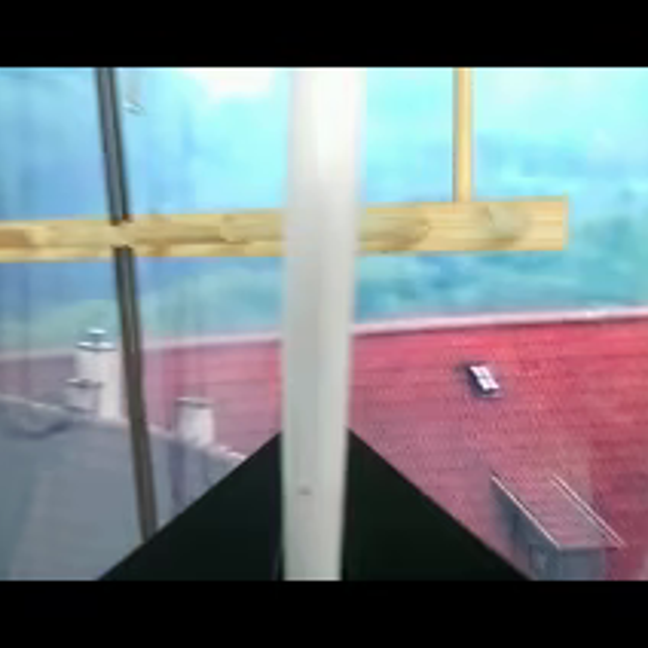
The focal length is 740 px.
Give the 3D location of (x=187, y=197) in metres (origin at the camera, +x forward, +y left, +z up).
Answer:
(0.340, 0.063, 0.059)

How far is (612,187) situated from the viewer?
0.276m

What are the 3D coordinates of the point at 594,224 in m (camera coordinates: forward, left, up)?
(0.280, -0.101, 0.037)

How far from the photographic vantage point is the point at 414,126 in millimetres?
302

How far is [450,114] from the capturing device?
0.296m

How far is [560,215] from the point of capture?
0.928ft

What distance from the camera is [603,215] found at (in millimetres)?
278

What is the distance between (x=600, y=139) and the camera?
27.6 cm

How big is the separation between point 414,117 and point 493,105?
3.2cm

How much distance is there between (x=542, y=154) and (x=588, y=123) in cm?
1.9

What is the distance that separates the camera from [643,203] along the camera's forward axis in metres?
0.273

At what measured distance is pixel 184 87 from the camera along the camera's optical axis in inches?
13.24

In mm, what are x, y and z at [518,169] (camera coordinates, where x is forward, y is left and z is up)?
(288, -75, 60)

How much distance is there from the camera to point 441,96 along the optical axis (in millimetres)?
296

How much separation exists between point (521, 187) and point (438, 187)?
0.032m
